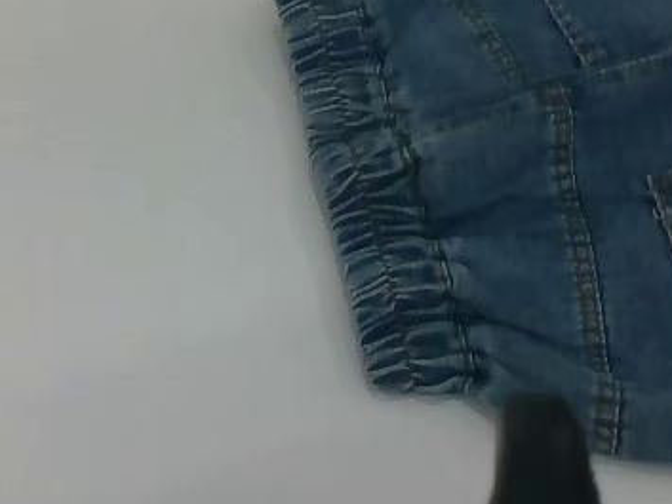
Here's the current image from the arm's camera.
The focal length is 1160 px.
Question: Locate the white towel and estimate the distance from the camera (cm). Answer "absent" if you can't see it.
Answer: absent

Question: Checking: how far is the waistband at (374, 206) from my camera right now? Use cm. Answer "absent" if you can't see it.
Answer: 51.9 centimeters.

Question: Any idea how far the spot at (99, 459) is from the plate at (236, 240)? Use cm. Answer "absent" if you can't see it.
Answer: absent

